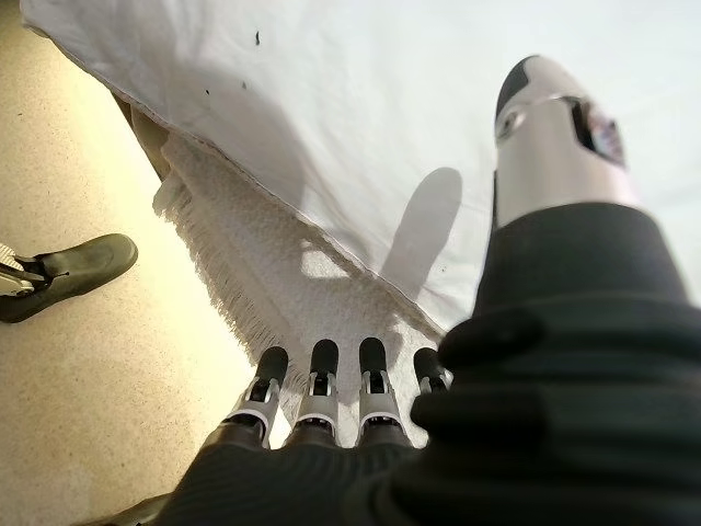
Camera-to-spot at (x=161, y=80) range? A rough figure will do.
=> 189 millimeters
How far from the spot at (x=294, y=80) is the spot at (x=240, y=206)? A rough figure will do.
=> 111 millimeters
Estimate how far from the lens the spot at (x=294, y=80) is. A rough figure will do.
=> 150 millimeters
The spot at (x=240, y=206) — depth? A rough figure will do.
=> 239 millimeters
Looking at this photo, what's the depth of the spot at (x=191, y=224)? A rough figure will do.
=> 269 millimeters
